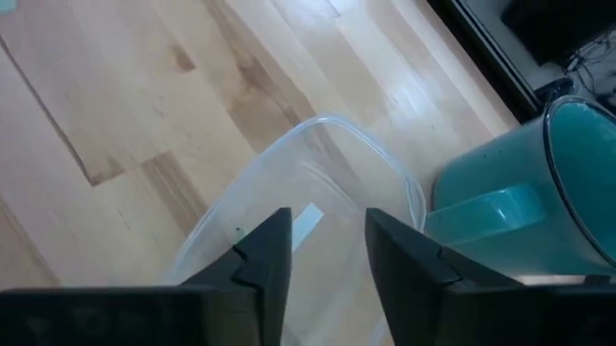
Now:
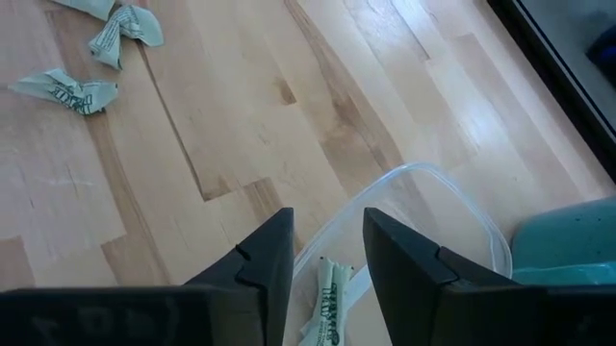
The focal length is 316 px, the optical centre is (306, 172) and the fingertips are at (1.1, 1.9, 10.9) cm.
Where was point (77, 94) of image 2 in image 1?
out of view
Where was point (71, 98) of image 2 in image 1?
out of view
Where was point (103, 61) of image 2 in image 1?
out of view
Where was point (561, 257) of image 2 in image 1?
[471, 191]
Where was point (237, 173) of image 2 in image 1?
[131, 151]
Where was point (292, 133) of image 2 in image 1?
[193, 101]
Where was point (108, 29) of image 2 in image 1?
out of view
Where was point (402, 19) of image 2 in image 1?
out of view
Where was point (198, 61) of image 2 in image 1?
[69, 30]
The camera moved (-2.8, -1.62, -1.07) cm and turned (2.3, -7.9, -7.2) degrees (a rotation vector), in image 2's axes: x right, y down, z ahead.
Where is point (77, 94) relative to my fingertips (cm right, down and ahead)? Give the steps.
Same point in image 1: out of view, so can't triangulate
Estimated depth ≈ 17.9 cm
Right of the camera ≈ -13.1 cm
Down from the camera ≈ -4.5 cm
Offset = (right, down, depth) - fingertips = (-13.1, -4.5, 17.9) - (1.1, 1.9, 10.9) = (-14.2, -6.4, 7.0) cm
Is that point where the fingertips would close? no
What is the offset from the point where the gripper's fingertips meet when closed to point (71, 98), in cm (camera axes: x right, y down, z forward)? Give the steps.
Same point in image 1: out of view, so can't triangulate
Estimated depth ≈ 17.9 cm
Right of the camera ≈ -13.5 cm
Down from the camera ≈ -4.2 cm
Offset = (right, down, depth) - fingertips = (-13.5, -4.2, 17.9) - (1.1, 1.9, 10.9) = (-14.6, -6.1, 7.0) cm
Is that point where the fingertips would close? no
